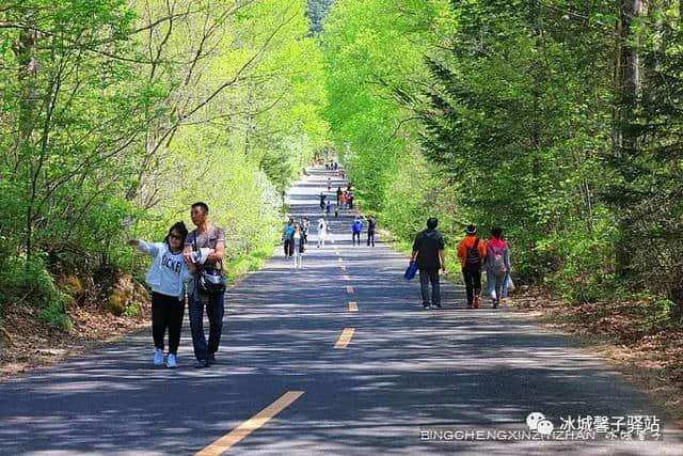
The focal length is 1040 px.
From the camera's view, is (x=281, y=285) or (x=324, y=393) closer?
(x=324, y=393)

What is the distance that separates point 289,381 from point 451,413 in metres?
2.46

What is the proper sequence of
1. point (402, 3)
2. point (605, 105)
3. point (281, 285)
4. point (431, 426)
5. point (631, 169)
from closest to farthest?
point (431, 426) < point (631, 169) < point (605, 105) < point (281, 285) < point (402, 3)

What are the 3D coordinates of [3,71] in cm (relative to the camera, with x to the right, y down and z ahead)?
(-540, -251, 1656)

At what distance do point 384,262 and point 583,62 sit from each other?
71.4 feet

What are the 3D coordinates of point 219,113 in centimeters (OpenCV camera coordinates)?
(-358, -335, 3038)

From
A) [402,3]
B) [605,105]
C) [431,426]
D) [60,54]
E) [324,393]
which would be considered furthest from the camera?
[402,3]

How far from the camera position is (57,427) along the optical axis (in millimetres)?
8078

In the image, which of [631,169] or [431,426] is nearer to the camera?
[431,426]

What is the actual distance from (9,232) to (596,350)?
8.99m

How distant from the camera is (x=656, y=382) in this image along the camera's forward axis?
10.5 metres

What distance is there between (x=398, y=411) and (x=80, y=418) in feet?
8.60

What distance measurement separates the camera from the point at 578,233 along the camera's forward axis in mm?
18891

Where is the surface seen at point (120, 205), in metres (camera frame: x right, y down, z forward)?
(-3.82, -0.39, 17.89)

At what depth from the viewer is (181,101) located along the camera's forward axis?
2470cm

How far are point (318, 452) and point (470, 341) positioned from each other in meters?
7.65

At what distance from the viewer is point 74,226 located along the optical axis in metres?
17.9

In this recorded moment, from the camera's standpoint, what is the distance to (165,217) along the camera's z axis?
25000 mm

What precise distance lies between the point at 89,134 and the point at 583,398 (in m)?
10.4

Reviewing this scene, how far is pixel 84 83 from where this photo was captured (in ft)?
56.7

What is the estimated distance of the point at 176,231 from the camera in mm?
11781

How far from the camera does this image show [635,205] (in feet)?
47.9
